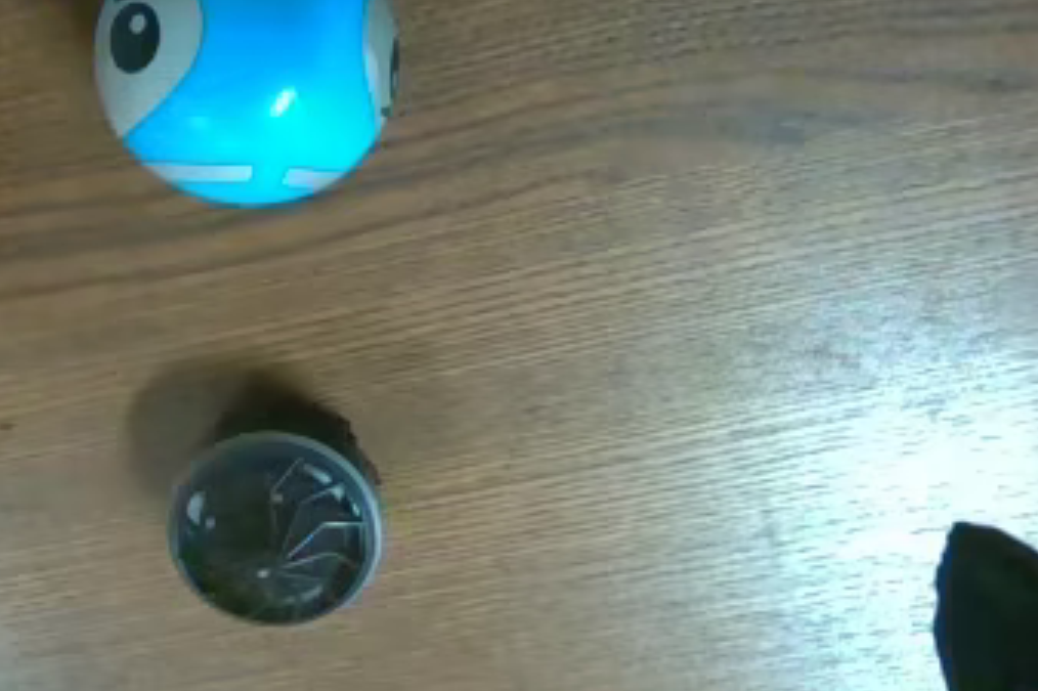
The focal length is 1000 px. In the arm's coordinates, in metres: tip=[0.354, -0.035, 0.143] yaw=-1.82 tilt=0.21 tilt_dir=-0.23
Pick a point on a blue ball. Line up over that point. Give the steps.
Blue ball: pixel (244, 23)
Where the gripper would land: (408, 226)
Offset right in the picture ~ -0.029 m
Offset up in the picture ~ 0.050 m
Picture right, in the arm's axes = (cos(yaw), sin(yaw)) = (cos(-1.82), sin(-1.82)) = (-0.247, -0.969)
Picture up, in the arm's axes = (-sin(yaw), cos(yaw)) = (0.969, -0.247)
Move = offset right * picture right + offset up * picture up = -0.029 * (-0.247, -0.969) + 0.050 * (0.969, -0.247) = (0.056, 0.016) m
New position = tip + move = (0.354, -0.035) + (0.056, 0.016) = (0.410, -0.019) m
Length of the move = sqrt(0.056**2 + 0.016**2) = 0.058 m
Lined up already (within 0.02 m)? 0.058 >= 0.02, so no
